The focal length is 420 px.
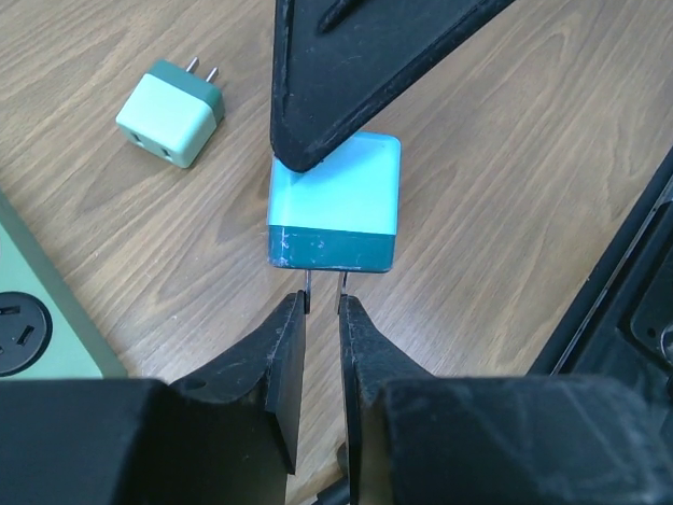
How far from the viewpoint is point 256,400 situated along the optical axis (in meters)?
0.067

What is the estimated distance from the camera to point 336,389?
226mm

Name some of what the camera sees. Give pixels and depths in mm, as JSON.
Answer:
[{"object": "teal two-port USB charger plug", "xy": [336, 202], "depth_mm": 128}, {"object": "strip", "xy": [36, 305], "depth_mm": 185}]

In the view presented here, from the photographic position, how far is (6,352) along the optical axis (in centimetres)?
17.9

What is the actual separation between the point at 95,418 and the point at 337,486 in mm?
198

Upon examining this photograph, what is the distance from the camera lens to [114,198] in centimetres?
23.3

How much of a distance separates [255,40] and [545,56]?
21.1 cm

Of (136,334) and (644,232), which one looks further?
(644,232)

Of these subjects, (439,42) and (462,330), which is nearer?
(439,42)

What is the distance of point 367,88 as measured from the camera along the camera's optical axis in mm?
100

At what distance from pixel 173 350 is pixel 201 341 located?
1.5cm

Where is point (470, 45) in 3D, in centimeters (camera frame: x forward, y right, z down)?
(30.2, 9.6, -14.9)

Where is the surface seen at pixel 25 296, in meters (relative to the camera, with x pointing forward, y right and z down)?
(0.186, -0.138, 0.020)

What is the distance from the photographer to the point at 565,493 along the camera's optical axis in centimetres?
2.8

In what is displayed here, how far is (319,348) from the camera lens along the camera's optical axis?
23.0cm

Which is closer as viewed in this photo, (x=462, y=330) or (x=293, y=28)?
(x=293, y=28)

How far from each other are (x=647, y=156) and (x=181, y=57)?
1.080ft

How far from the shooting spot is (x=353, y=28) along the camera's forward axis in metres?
0.097
